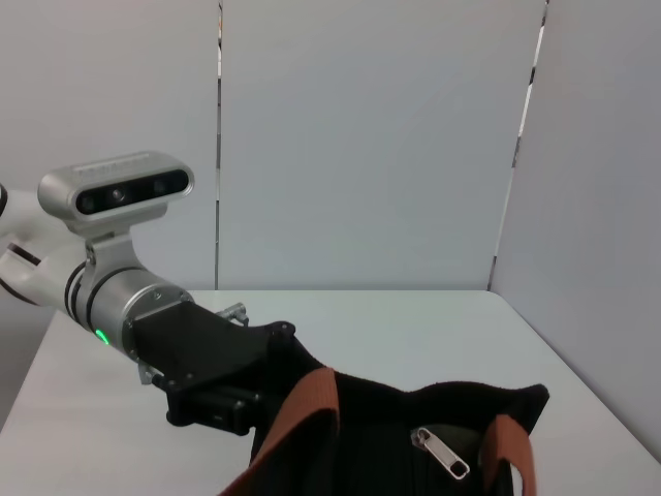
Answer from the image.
depth from camera for the surface at x=617, y=118
(Unit: centimeters) roughly 66.9 centimetres
What's the as-the-crow-flies distance from the surface at x=618, y=414 to the surface at x=1, y=38? (Unit: centimeters) roughly 77.3 centimetres
need distance the surface at x=617, y=118 to the surface at x=564, y=410
(Unit: centimeters) roughly 31.3 centimetres
